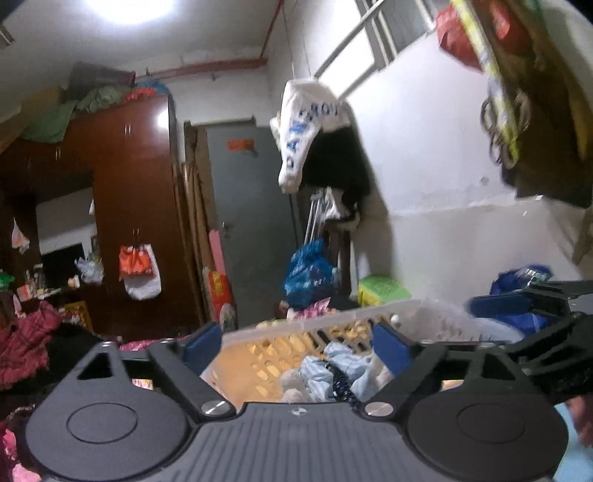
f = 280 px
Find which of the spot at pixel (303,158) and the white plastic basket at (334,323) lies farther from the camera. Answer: the spot at pixel (303,158)
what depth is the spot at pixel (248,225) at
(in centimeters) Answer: about 256.3 centimeters
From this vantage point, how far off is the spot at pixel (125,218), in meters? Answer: about 1.952 meters
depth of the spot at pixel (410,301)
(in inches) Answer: about 12.8 inches
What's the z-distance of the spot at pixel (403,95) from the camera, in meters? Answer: about 0.922 meters
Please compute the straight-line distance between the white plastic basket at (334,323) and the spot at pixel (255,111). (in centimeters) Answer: about 292.4 centimeters
